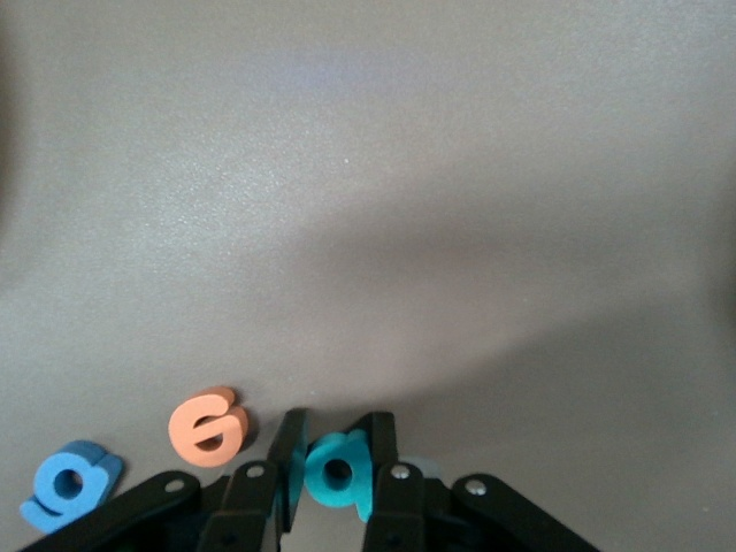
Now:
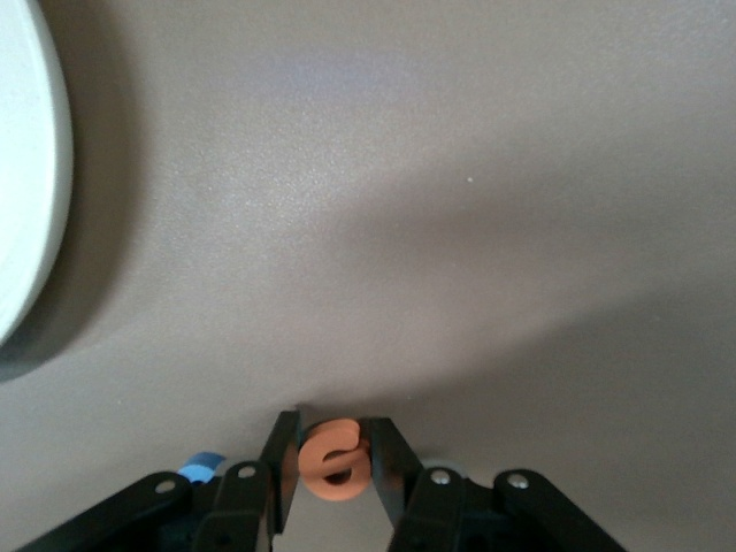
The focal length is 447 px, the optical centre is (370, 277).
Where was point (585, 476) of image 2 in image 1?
[464, 457]
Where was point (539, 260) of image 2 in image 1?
[416, 242]
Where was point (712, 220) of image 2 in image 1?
[573, 207]
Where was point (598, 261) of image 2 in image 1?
[471, 244]
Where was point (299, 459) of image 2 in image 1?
moved
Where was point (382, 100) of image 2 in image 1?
[262, 81]
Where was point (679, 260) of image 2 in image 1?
[545, 244]
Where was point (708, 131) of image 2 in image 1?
[567, 124]
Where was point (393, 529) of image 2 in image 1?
on the gripper
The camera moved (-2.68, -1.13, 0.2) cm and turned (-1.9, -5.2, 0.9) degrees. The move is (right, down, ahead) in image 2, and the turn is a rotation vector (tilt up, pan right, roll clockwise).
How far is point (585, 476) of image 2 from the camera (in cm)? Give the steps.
Same point in image 1: (464, 457)
Lens distortion: small
Corrected for the turn = (464, 457) rotated by (1.9, 5.2, -0.9) degrees = (509, 442)
Disparity in x = 509 - 585 = -76 px
Pixels from centre = 509 - 370 = 139 px
Depth = (focal length · move right - pixels from centre · move ahead) / disparity = (447 · (-2.68) - 139 · 0.2) / (-76) = (-1197.96 - 27.8) / (-76) = -1225.76 / (-76) = 16.1 cm
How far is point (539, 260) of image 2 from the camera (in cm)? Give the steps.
Same point in image 1: (416, 242)
Lens distortion: small
Corrected for the turn = (416, 242) rotated by (1.9, 5.2, -0.9) degrees = (457, 225)
Disparity in x = 457 - 539 = -82 px
Pixels from centre = 457 - 370 = 87 px
Depth = (focal length · move right - pixels from centre · move ahead) / disparity = (447 · (-2.68) - 87 · 0.2) / (-82) = (-1197.96 - 17.4) / (-82) = -1215.36 / (-82) = 14.8 cm
